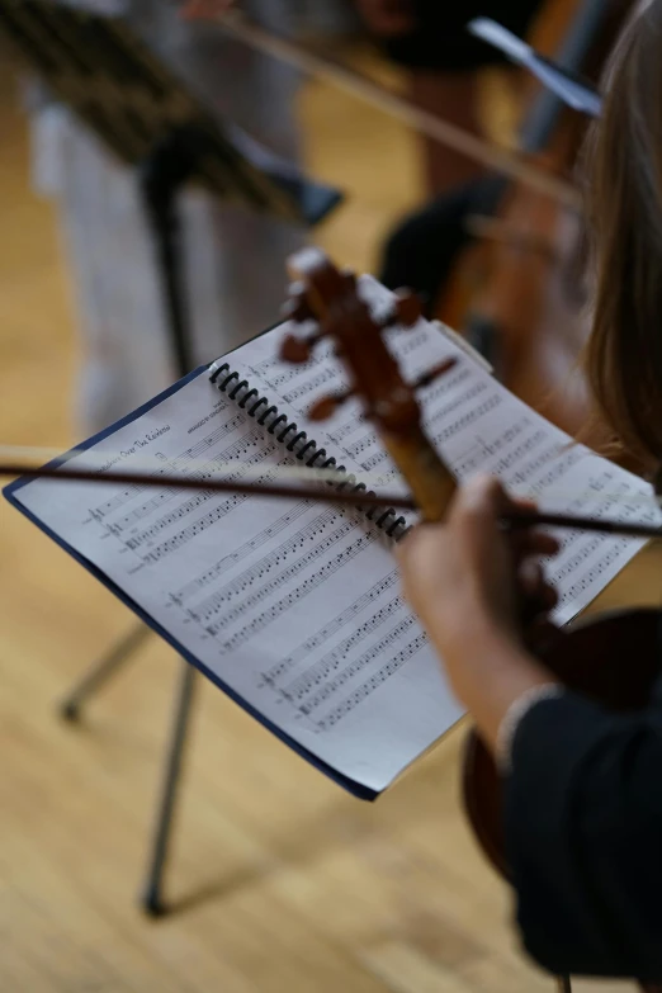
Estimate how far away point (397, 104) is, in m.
3.410
